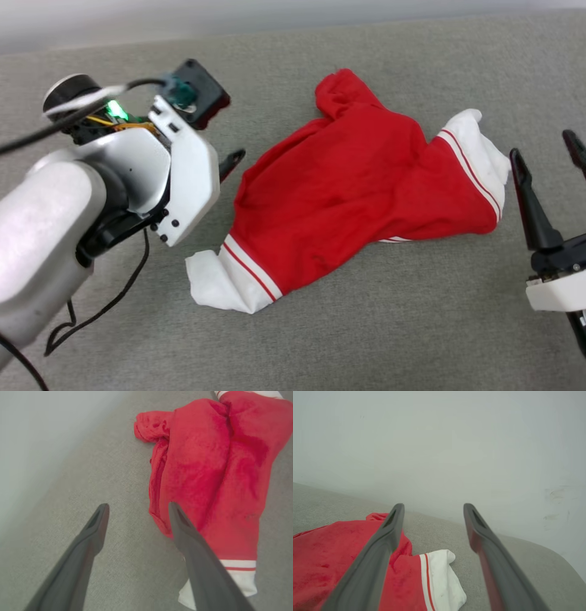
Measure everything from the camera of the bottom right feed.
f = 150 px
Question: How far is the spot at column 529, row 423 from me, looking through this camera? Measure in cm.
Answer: 45.6 cm.

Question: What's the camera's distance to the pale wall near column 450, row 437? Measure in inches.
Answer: 20.1 in.

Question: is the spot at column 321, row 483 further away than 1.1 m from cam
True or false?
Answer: False.

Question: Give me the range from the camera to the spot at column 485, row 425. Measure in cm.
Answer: 47.9 cm.

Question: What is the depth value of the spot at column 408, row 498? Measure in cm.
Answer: 63.8 cm.

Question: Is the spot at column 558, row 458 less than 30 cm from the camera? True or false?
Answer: False.

